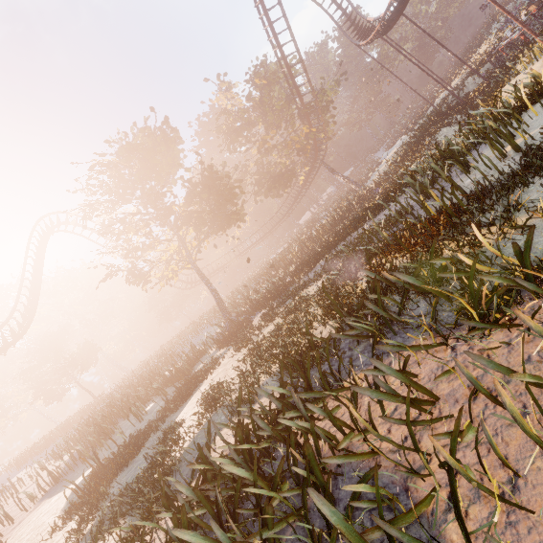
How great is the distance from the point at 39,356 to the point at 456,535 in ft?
163

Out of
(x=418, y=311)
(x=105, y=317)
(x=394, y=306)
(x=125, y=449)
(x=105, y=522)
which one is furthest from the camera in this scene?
(x=105, y=317)

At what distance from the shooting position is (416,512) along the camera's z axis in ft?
6.93

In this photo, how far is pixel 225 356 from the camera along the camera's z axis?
48.8ft

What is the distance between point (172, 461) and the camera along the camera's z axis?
8139 mm

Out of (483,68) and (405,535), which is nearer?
(405,535)

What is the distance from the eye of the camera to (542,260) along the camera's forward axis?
3490 mm

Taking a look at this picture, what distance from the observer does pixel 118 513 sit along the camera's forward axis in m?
7.24

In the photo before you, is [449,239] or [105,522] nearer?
[449,239]

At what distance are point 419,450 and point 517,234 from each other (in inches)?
140

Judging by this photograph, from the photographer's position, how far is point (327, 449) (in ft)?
12.7

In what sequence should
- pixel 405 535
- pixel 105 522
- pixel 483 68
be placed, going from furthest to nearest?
pixel 483 68 → pixel 105 522 → pixel 405 535

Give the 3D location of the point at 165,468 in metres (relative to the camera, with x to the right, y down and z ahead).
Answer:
(-2.56, 4.75, 7.59)

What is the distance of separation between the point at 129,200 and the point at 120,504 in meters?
16.7

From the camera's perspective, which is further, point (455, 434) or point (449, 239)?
point (449, 239)

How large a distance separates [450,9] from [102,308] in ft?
306

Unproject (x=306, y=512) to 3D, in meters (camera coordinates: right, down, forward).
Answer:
(0.34, 2.33, 3.03)

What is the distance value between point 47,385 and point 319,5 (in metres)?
57.0

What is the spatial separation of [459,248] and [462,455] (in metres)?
3.63

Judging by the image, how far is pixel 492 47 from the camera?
29.5 metres

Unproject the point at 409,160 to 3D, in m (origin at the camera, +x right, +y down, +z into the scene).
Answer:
(10.22, -8.25, 22.31)

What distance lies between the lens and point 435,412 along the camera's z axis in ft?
9.87

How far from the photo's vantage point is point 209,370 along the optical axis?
14.4 meters
